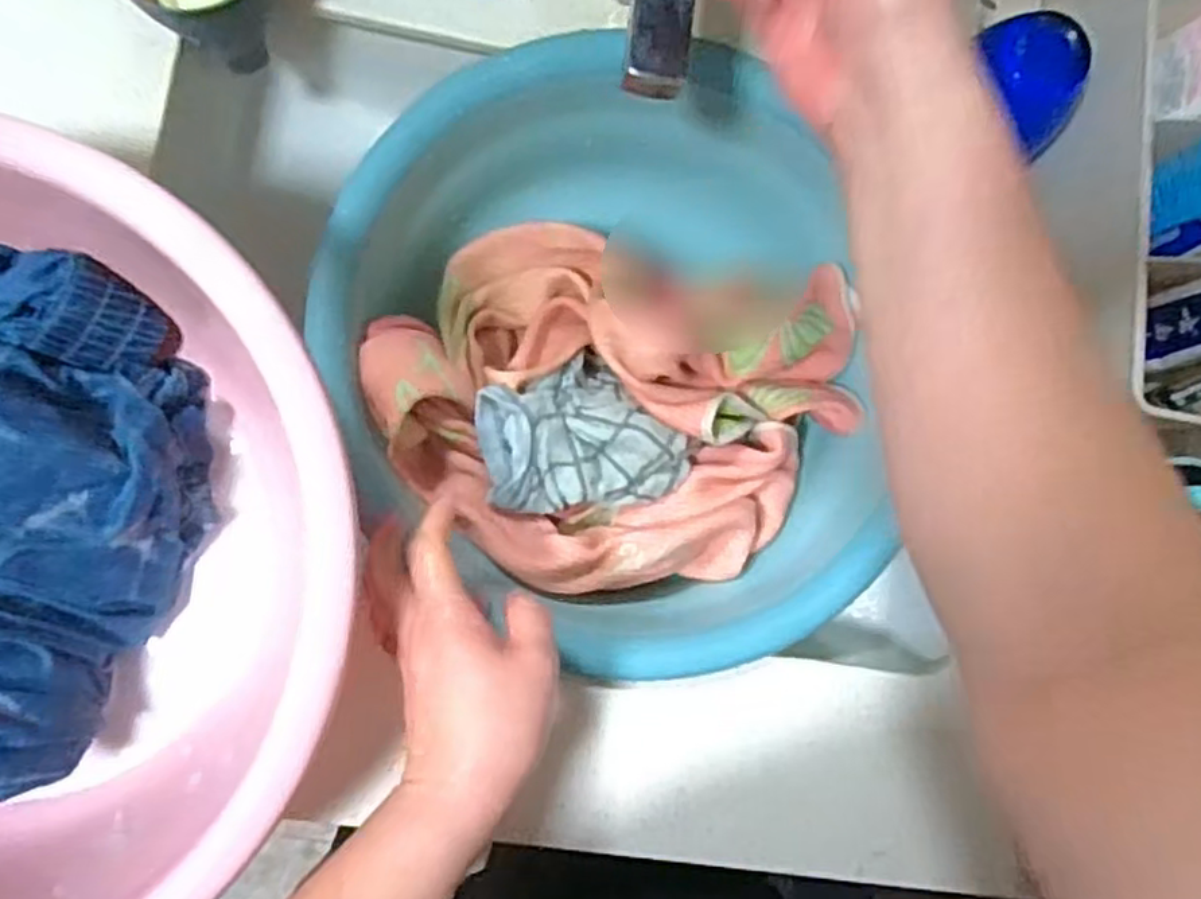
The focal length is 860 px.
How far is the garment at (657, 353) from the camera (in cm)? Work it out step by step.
Edges: (368, 410), (862, 410)
Actual size ~ 31.6 cm
Size in pixels = 862 - 368 = 494 px
Distance from the camera = focal length * actual size / size in pixels = 860 * 31.6 / 494 = 55.0 cm
